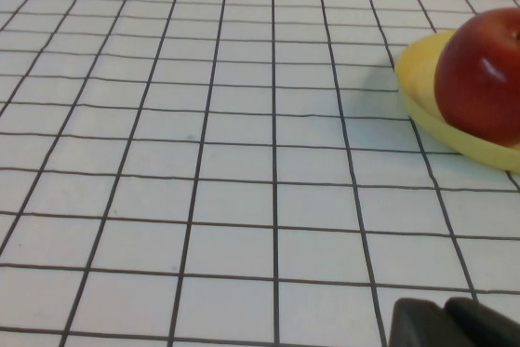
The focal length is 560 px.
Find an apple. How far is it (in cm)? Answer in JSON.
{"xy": [479, 65], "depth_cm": 32.2}
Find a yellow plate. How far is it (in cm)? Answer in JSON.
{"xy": [417, 62], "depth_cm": 43.3}
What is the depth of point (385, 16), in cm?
51.7
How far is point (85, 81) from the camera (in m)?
0.439
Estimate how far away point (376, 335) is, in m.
0.261
